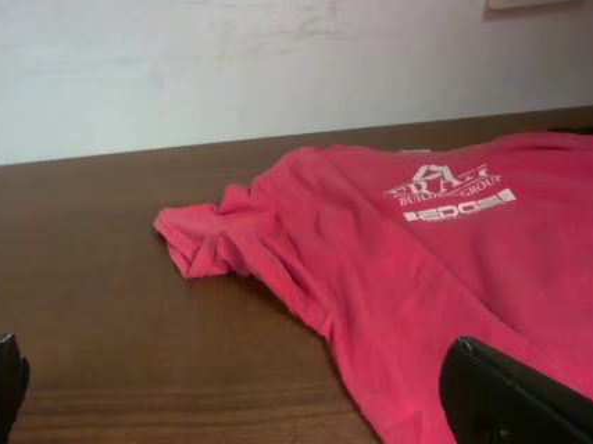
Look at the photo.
In the left-right direction, the red cloth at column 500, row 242 is displaced from the claw by 8.5 inches right.
Looking down the gripper's axis, the fingertips are behind the red cloth by 9.6 inches.
